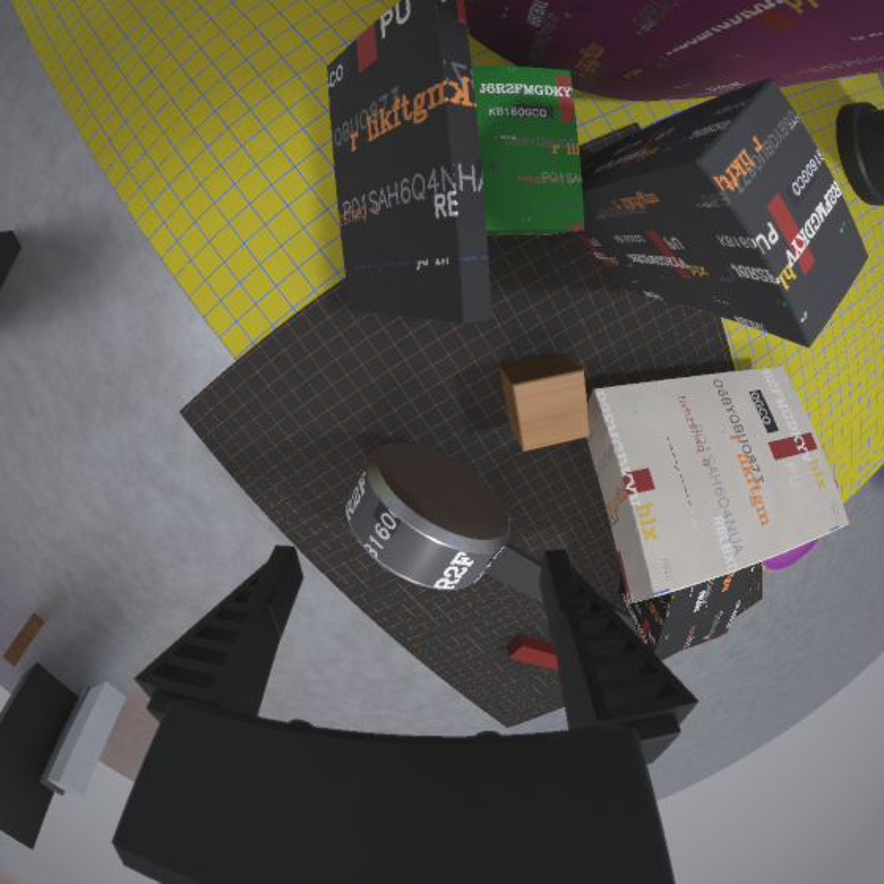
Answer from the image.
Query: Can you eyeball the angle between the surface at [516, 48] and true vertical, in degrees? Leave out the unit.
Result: 12
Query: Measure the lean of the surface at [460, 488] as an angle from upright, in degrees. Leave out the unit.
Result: 0
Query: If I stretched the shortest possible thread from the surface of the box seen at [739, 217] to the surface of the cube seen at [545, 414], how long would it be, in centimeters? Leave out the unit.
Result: 5
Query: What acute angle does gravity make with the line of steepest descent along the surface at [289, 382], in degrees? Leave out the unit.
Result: 90
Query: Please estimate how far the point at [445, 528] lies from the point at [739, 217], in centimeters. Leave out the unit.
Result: 16
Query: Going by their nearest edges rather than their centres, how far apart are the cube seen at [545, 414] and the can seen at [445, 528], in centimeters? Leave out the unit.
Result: 3
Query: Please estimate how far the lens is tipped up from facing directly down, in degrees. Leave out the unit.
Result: 25
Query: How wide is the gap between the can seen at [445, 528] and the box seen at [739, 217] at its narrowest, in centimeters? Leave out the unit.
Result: 14
